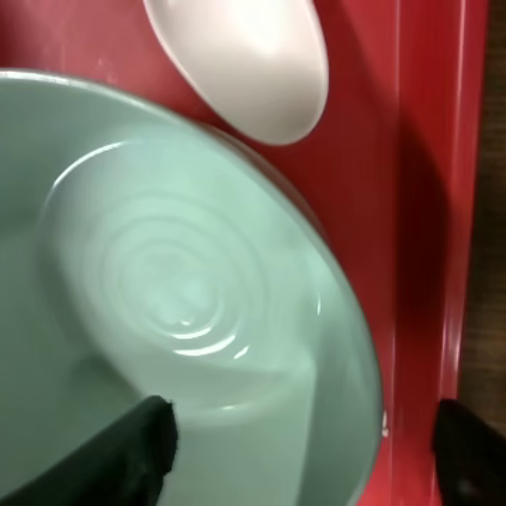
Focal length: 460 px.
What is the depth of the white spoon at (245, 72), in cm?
10.7
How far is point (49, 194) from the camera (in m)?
0.123
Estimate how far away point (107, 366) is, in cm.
14.4
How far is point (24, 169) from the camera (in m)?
0.109
